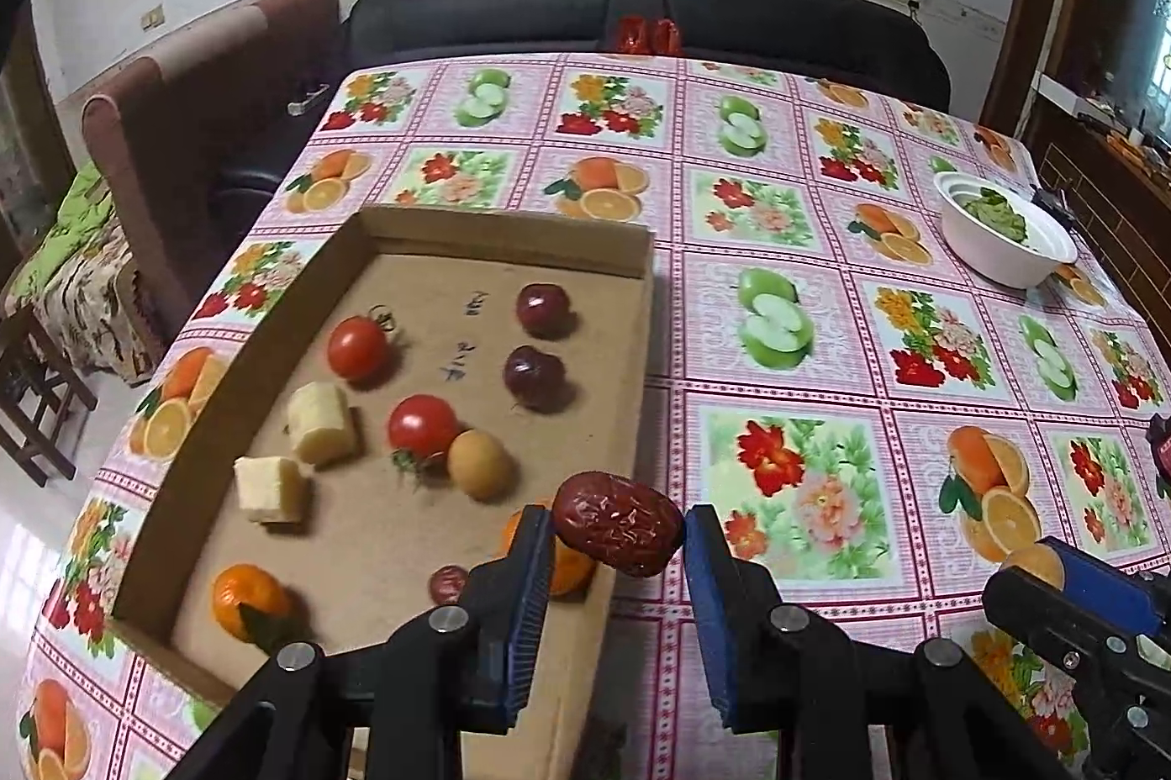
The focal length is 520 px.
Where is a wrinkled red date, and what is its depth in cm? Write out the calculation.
Pixel: (616, 524)
Edge pixels: (600, 563), (634, 481)
Size in the image = √((634 - 600)² + (563 - 481)²) = 89 px
Physical size ≈ 2.1 cm
Distance = focal length × physical size / size in the image = 520 × 2.1 / 89 = 12.3 cm
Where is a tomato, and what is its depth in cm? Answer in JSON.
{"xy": [358, 350], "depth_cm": 24.2}
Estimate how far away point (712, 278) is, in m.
0.33
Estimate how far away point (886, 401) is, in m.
0.27
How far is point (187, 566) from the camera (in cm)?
17.5
